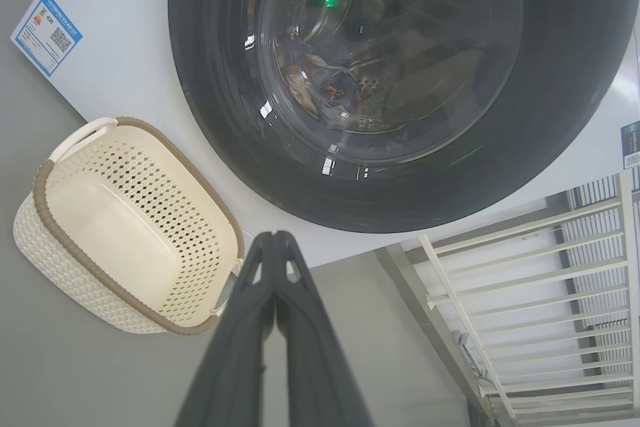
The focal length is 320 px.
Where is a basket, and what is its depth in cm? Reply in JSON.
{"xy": [127, 230], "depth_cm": 52.8}
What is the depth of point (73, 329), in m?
0.401
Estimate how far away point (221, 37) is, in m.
0.370
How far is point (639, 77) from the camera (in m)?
0.329
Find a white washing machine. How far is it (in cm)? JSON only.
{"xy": [475, 67], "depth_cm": 36.9}
